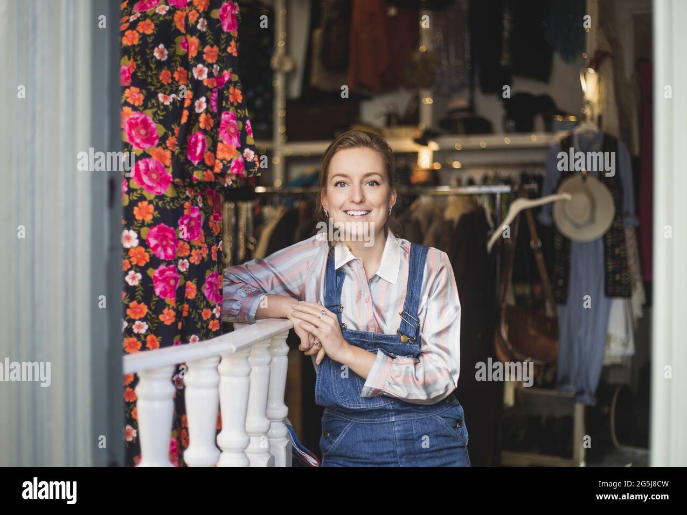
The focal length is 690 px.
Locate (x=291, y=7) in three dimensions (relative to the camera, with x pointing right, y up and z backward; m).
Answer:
(-0.35, 1.67, -4.62)

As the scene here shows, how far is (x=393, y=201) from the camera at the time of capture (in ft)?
7.19

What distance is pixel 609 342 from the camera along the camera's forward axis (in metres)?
3.49

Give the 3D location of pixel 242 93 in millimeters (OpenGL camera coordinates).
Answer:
(-324, 525, -2216)

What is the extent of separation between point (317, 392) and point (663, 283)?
1025 millimetres

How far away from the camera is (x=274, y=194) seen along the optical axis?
3.69 metres

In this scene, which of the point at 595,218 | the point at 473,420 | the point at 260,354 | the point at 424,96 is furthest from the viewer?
the point at 424,96

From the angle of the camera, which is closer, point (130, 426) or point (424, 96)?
point (130, 426)

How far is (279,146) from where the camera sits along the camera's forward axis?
4360mm

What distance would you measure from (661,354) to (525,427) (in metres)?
2.44

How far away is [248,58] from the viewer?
4353mm

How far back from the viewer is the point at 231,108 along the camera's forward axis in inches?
85.1

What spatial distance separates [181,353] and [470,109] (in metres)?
2.91

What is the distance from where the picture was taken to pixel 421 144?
3.85 metres

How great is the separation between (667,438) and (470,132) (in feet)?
9.05

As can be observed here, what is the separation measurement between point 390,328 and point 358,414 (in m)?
0.27

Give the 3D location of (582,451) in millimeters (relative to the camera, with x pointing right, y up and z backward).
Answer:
(1258, -1019, -3635)

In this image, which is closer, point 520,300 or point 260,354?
point 260,354

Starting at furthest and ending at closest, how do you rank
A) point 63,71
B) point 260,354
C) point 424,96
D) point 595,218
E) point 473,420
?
1. point 424,96
2. point 595,218
3. point 473,420
4. point 260,354
5. point 63,71

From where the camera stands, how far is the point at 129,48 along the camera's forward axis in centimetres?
207

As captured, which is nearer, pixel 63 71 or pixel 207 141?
pixel 63 71

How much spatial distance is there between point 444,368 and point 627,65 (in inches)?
105

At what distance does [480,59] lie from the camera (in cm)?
404
